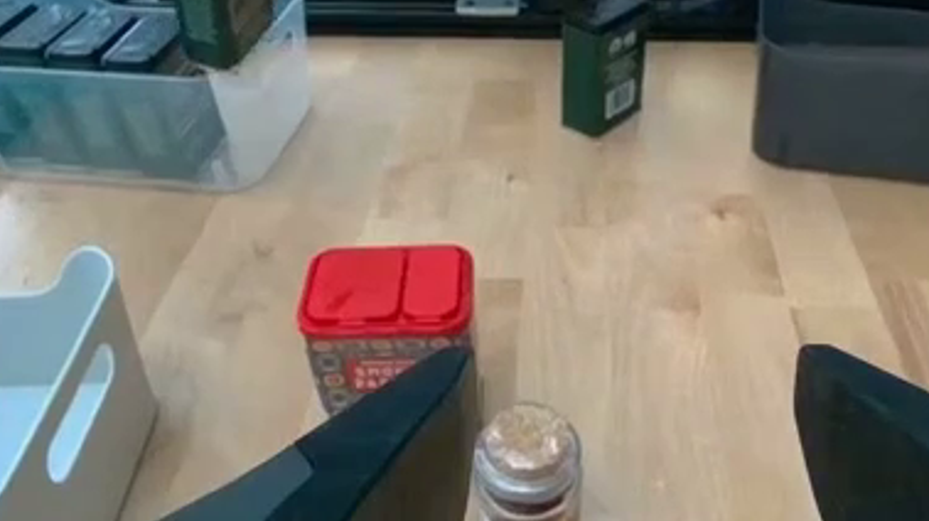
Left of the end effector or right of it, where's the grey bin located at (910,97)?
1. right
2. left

1

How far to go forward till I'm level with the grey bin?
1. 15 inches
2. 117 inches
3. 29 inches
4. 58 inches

1

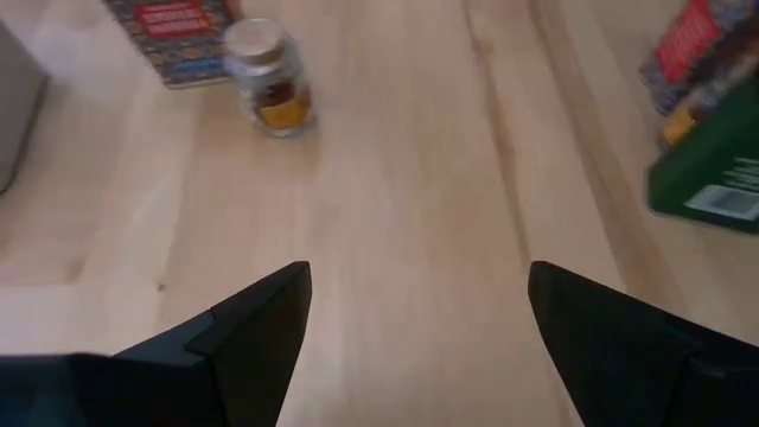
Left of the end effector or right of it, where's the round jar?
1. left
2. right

1

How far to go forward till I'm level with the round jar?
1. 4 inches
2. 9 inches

1

